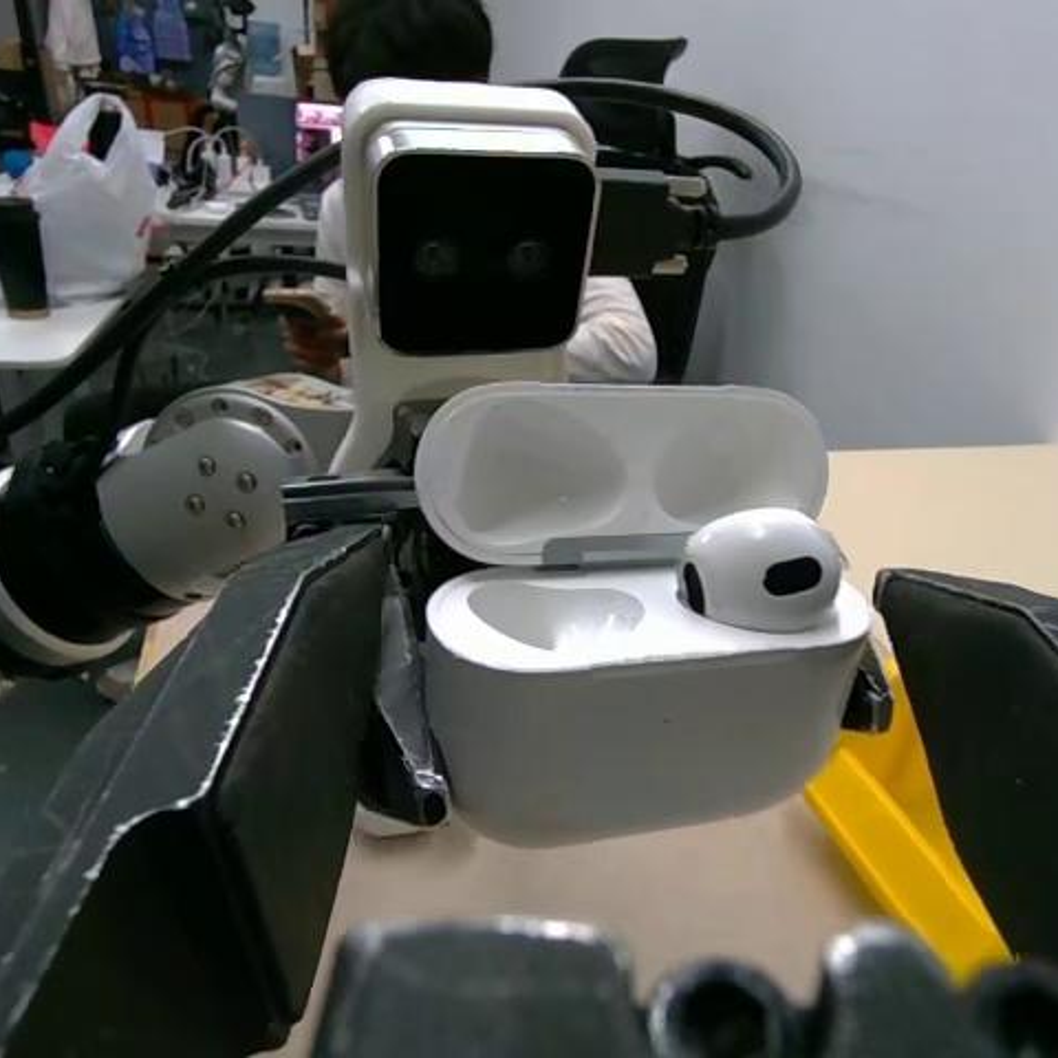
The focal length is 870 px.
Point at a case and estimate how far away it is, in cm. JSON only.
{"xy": [596, 710], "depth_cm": 8.9}
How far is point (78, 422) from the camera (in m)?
0.247
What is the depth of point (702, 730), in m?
0.094
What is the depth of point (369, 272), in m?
0.161
